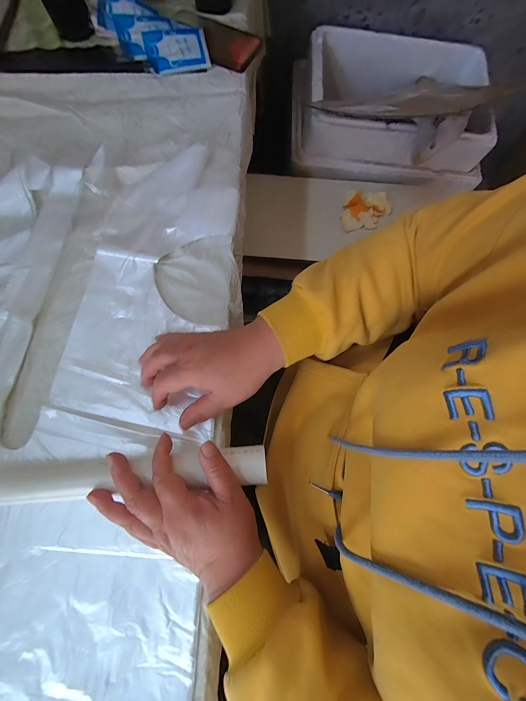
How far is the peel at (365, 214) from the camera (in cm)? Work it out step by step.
Endpoints: (341, 212), (391, 212)
Actual size ≈ 11.7 cm
Size in the image = 391 - 341 = 50 px
Focal length ≈ 290 px
Distance = focal length * actual size / size in the image = 290 * 11.7 / 50 = 67.9 cm
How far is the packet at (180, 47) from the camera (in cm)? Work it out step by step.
Endpoints: (144, 49), (207, 50)
Actual size ≈ 10.0 cm
Size in the image = sqrt((207 - 144)^2 + (50 - 49)^2) = 63 px
Distance = focal length * actual size / size in the image = 290 * 10.0 / 63 = 46.0 cm
